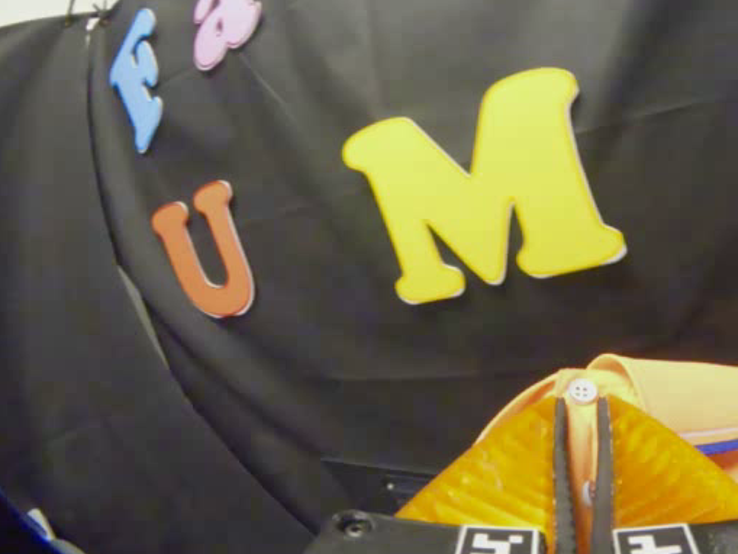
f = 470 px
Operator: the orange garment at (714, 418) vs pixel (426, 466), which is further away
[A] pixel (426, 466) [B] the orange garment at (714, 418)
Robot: [A]
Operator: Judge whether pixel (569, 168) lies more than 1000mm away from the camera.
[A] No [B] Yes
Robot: [A]
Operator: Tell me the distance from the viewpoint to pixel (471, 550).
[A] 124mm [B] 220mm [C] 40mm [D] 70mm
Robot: [D]
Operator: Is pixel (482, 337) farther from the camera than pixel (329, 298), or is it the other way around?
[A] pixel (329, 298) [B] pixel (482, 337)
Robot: [A]
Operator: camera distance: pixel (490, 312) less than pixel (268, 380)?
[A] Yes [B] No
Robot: [A]
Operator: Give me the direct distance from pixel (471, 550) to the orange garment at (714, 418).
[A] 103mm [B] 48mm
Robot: [A]
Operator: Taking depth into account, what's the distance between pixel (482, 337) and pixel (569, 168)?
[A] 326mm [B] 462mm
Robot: [A]
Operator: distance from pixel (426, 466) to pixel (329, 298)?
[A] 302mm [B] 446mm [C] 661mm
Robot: [B]
